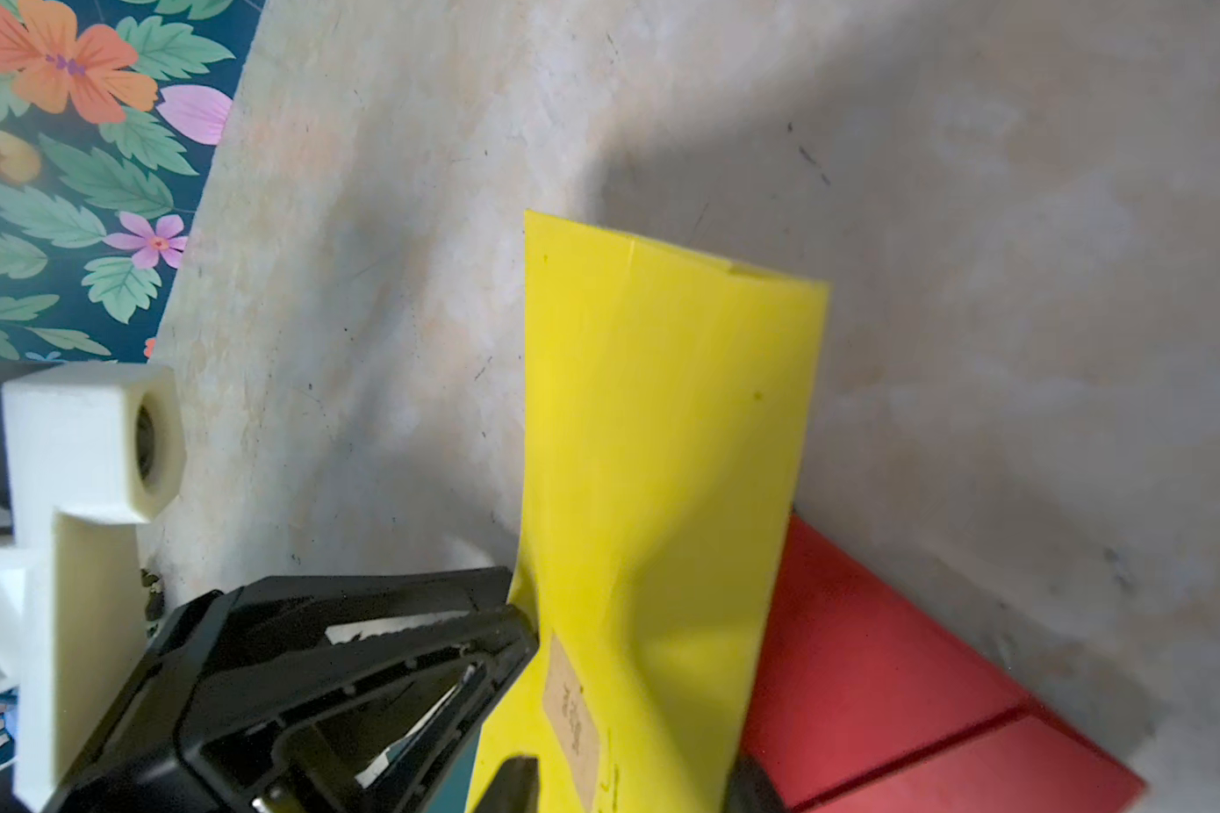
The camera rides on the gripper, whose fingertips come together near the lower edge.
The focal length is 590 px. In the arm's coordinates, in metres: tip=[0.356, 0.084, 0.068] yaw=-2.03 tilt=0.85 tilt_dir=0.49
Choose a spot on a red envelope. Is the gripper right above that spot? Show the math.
Red envelope: pixel (908, 715)
Going straight down, the gripper lands at: (779, 685)
Offset right in the image ≈ 0.030 m
Offset up in the image ≈ 0.003 m
Image right, in the arm's axes = (cos(yaw), sin(yaw)) = (cos(-2.03), sin(-2.03)) = (-0.443, -0.896)
Image up, in the arm's axes = (-sin(yaw), cos(yaw)) = (0.896, -0.443)
Move = offset right × image right + offset up × image up = 0.030 × (-0.443, -0.896) + 0.003 × (0.896, -0.443) = (-0.011, -0.028) m
Goal = tip + move = (0.356, 0.084) + (-0.011, -0.028) = (0.345, 0.056) m
Distance to move = √((-0.011)² + (-0.028)²) = 0.030 m
Lined up (within 0.02 m)? 0.030 ≥ 0.02, so no
